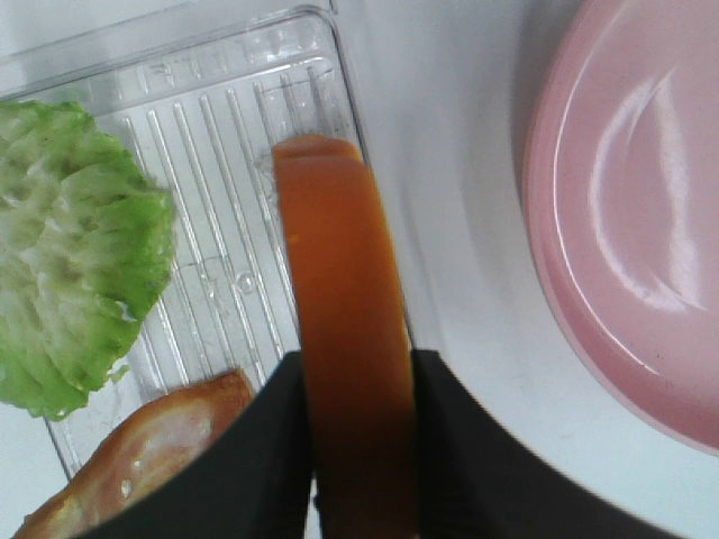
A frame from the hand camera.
For this image, determine the depth of pixel (657,101). Reply in plain English. Answer: About 203 mm from the camera.
How far from pixel (657,101) is pixel (62,62)? Reply in plain English. Answer: Straight line: 226 mm.
Note to self: check how much farther pixel (62,62) is from the camera than pixel (538,136). Reply in plain English. Answer: by 30 mm
Camera distance of pixel (96,275)? Reply in plain English. Answer: Pixel (96,275) sits about 214 mm away.
